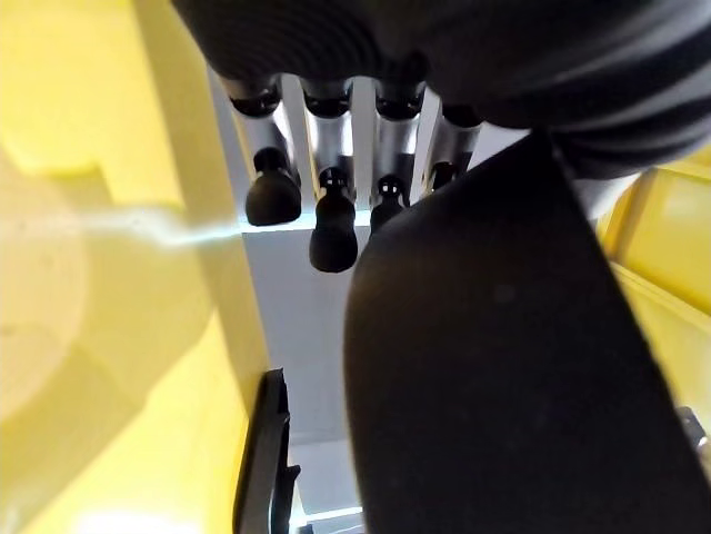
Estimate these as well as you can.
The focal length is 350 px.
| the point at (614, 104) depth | 5 cm. |
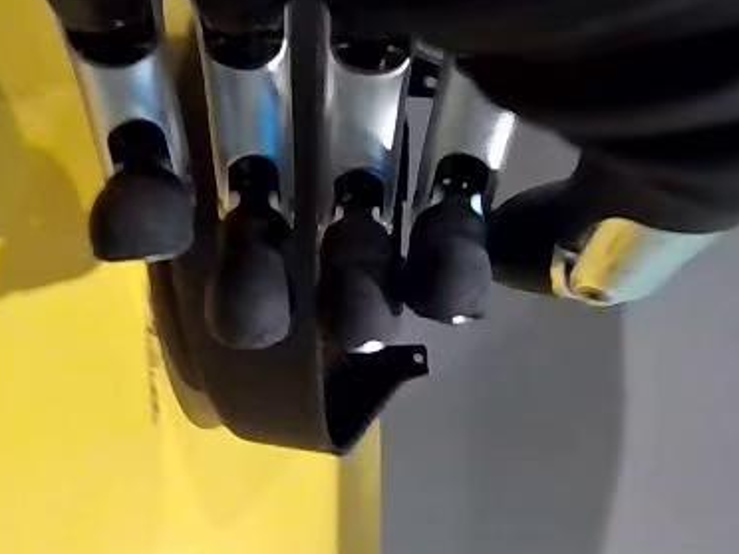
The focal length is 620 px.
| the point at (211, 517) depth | 24 cm. |
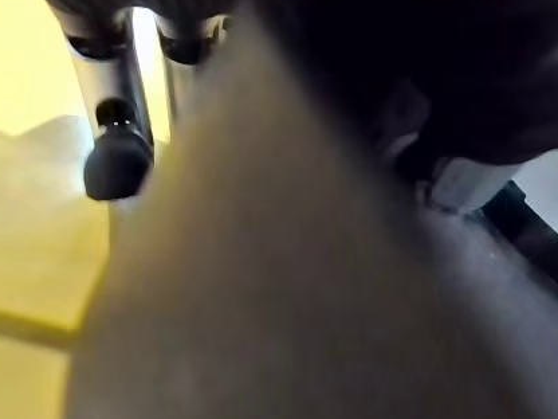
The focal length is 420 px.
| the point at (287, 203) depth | 7 cm. |
